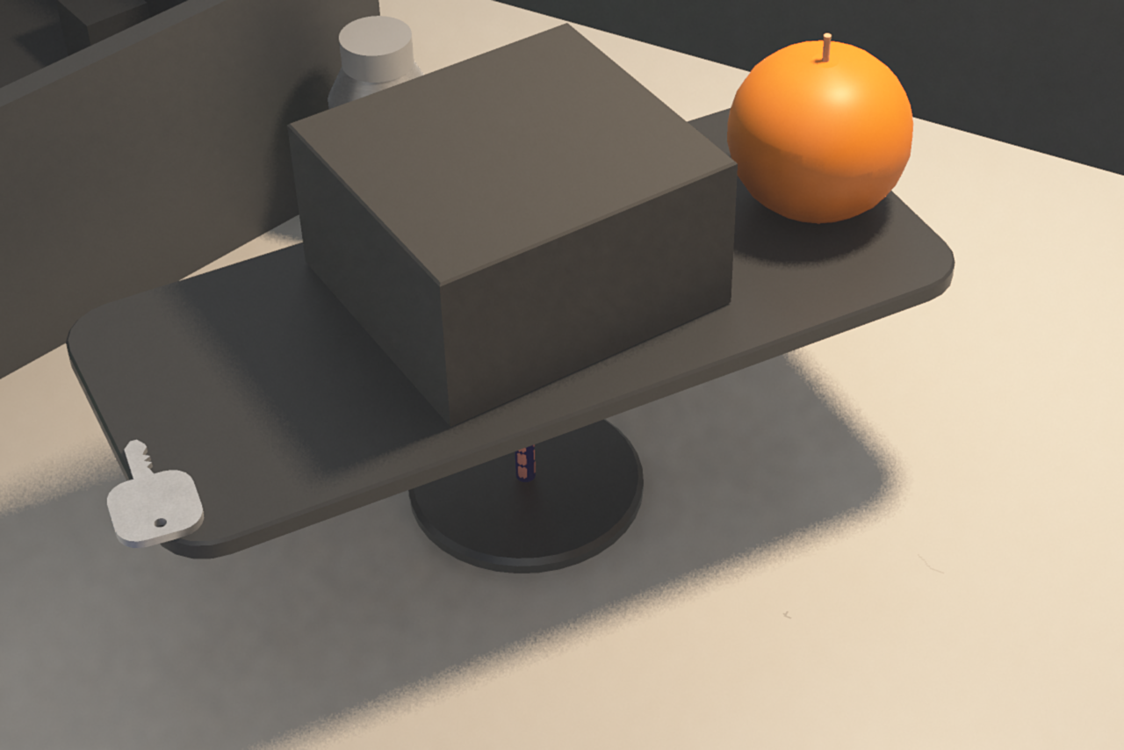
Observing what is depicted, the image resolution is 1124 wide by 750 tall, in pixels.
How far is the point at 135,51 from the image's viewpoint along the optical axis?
31.22 inches

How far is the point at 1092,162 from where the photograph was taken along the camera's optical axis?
1.328 metres

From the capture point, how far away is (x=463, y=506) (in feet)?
2.483

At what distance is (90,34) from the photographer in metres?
0.961

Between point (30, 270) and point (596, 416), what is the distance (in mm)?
271

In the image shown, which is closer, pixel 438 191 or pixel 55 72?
pixel 438 191

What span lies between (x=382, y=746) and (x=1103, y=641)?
25.5 cm

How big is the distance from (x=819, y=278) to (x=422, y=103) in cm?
15.2

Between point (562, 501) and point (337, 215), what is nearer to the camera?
point (337, 215)

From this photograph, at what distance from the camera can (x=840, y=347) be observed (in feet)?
2.726

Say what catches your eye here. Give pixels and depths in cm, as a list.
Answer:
- box (514, 218): 64.1 cm

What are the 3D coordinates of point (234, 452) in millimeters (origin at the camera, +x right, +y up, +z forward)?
(-106, -25, 652)

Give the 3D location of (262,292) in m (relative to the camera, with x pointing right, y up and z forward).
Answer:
(-0.105, 0.029, 0.711)

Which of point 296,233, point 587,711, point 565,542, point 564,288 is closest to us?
point 564,288

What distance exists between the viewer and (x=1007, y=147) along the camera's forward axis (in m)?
0.931

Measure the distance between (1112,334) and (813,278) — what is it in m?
0.186

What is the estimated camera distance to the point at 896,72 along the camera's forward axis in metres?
1.360

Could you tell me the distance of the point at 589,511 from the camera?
0.753m
